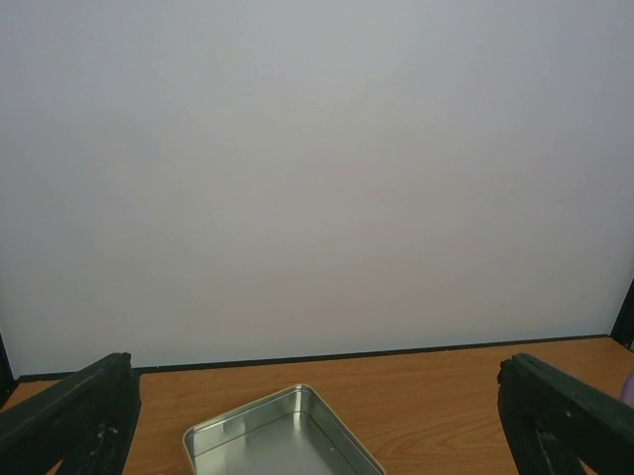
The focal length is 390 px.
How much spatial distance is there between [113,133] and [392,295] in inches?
20.51

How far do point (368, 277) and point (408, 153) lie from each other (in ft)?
0.732

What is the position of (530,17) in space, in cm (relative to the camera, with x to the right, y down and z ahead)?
(31.8, -32.6, 56.3)

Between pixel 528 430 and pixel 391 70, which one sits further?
pixel 391 70

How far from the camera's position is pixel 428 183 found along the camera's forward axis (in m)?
0.639

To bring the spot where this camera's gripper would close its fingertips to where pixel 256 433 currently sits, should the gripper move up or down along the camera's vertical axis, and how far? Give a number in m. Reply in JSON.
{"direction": "down", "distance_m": 0.234}

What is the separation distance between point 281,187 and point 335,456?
382mm

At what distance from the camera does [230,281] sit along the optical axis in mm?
638

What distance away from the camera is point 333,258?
0.659 meters

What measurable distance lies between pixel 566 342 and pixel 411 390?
1.294ft

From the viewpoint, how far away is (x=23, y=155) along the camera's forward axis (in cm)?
50.9

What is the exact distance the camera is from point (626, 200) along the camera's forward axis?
734mm

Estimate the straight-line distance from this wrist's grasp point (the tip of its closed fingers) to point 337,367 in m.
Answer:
0.614

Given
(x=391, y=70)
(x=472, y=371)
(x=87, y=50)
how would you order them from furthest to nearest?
(x=472, y=371)
(x=391, y=70)
(x=87, y=50)

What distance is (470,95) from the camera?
593 mm

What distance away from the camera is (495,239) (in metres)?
0.711

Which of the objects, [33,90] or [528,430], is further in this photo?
[33,90]

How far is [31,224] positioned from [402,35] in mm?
589

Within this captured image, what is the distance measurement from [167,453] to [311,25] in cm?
59.2

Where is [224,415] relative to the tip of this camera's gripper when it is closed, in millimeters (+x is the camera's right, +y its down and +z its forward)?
(-116, 192, 401)

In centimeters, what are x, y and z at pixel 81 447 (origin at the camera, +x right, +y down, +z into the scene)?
(-4.9, 4.4, 8.0)

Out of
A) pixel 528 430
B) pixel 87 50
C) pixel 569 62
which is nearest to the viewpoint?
pixel 528 430

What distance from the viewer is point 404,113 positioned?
1.918 feet

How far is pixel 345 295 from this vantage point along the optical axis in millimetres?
692

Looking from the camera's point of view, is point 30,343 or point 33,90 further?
point 30,343

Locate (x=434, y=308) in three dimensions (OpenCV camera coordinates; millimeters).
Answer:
(232, 134, 745)

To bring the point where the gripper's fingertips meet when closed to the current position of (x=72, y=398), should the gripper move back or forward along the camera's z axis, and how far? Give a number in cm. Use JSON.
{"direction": "back", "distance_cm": 2.1}
